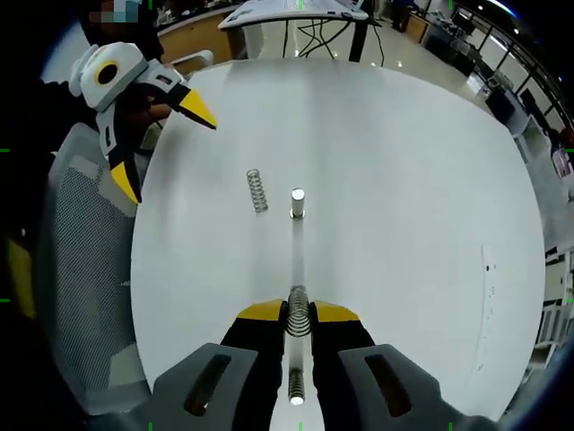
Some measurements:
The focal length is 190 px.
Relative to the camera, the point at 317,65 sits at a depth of 31.2 centimeters.
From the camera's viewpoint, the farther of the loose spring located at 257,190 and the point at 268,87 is the point at 268,87.
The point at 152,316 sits 17.9 centimeters from the camera.
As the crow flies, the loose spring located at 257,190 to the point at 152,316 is 22.7 centimeters.
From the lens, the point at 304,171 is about 23.4 centimeters away.
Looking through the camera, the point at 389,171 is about 23.6 centimeters away.
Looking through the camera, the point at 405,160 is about 24.3 centimeters away.
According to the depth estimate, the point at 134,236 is 20.9 centimeters from the camera.
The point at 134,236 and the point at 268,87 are 33.7 centimeters apart.
